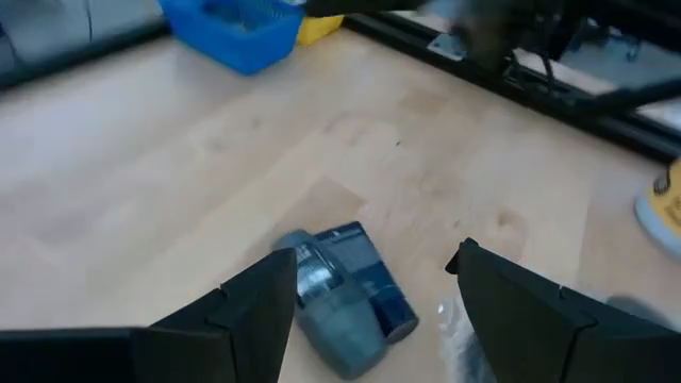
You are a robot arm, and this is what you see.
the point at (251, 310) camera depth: 68 millimetres
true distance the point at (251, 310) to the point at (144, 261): 220 millimetres
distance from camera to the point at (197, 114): 357 millimetres
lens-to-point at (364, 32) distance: 523 millimetres
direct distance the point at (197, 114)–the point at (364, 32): 297 millimetres
